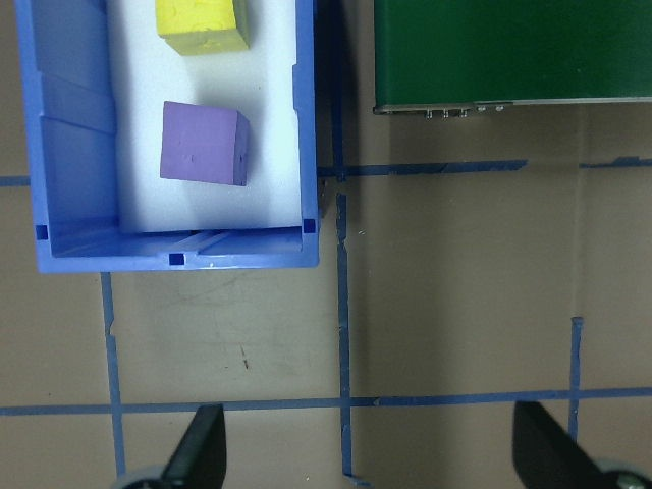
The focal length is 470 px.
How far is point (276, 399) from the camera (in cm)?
47.6
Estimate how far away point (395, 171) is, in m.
0.458
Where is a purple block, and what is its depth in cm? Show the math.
Location: (203, 142)
Edge pixels: (201, 182), (207, 107)
Size in pixels = √((207 - 201)² + (182 - 107)²) = 75 px
Physical size ≈ 5.8 cm
Distance from the camera = focal length · physical size / size in pixels = 470 · 5.8 / 75 = 36.3 cm
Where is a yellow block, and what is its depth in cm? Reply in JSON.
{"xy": [201, 25], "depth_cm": 36.5}
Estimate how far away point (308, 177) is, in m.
0.330
